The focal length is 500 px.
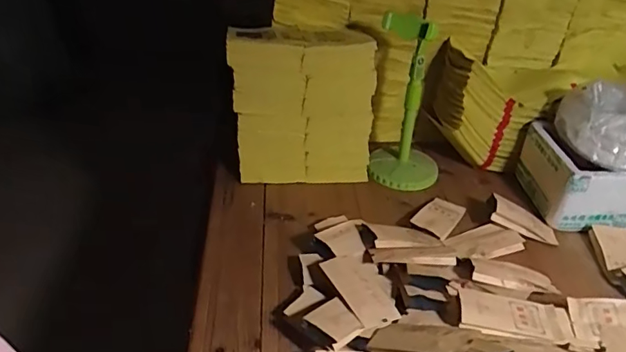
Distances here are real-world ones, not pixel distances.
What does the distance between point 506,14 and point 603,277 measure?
0.475 meters

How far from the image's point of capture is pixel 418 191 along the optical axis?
86.8cm

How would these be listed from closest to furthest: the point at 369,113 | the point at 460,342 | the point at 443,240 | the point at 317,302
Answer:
the point at 460,342 < the point at 317,302 < the point at 443,240 < the point at 369,113

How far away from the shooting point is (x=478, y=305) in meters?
0.579

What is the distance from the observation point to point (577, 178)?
2.395 feet

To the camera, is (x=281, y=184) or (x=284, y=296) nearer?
(x=284, y=296)

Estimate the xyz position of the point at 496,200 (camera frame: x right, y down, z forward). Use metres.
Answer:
(0.278, 0.037, 0.765)

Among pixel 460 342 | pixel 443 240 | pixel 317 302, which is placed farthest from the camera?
pixel 443 240

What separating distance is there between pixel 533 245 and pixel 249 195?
1.454ft

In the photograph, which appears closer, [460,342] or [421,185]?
[460,342]

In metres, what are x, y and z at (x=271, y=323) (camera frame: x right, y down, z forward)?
(-0.050, 0.178, 0.609)

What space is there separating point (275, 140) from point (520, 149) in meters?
0.428

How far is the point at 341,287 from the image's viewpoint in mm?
608

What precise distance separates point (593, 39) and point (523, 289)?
1.796ft

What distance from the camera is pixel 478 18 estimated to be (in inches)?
35.97

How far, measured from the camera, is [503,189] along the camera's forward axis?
35.28 inches

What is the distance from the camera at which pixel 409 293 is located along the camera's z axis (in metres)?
0.610

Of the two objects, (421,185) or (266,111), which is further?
(421,185)

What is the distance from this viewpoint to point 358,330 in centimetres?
56.3

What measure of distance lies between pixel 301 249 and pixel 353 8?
446 millimetres

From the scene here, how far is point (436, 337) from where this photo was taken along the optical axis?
0.524 metres

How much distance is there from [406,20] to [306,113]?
0.258 metres

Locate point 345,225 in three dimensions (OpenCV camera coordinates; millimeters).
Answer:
(47, 73, 737)
